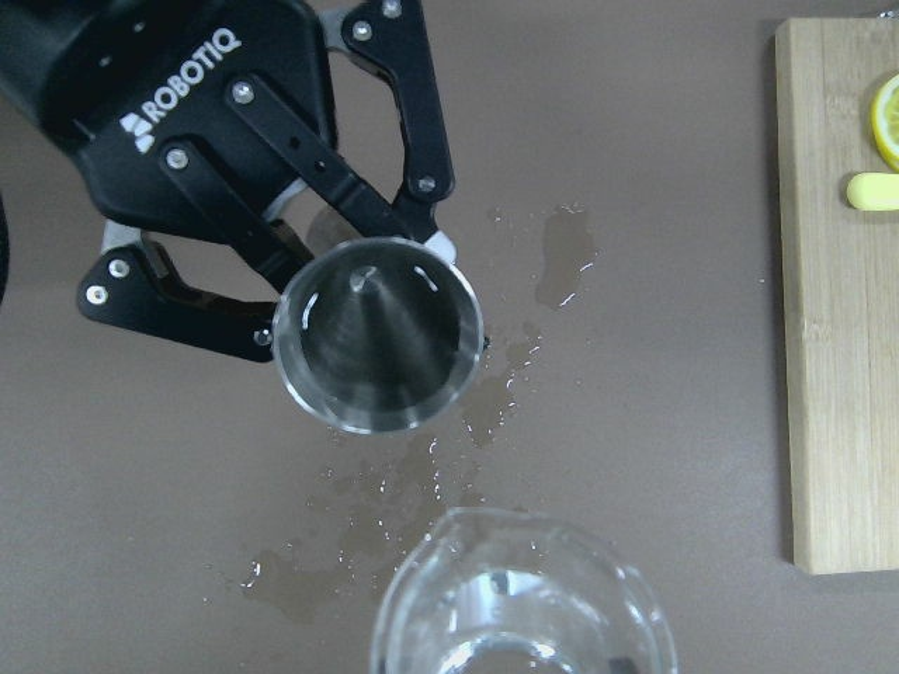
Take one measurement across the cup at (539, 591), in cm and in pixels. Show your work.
Real size ≈ 15.8 cm
Edges: (388, 591), (651, 591)
Size in the image = 651 − 388 = 263 px
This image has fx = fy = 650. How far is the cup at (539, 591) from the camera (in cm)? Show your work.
Depth = focal length × real size ÷ size in the image = 650 × 15.8 ÷ 263 = 39.0 cm
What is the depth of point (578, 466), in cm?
39.0
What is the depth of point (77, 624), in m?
0.37
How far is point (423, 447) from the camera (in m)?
0.38
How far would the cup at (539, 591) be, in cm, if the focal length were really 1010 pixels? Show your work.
Depth = focal length × real size ÷ size in the image = 1010 × 15.8 ÷ 263 = 60.7 cm
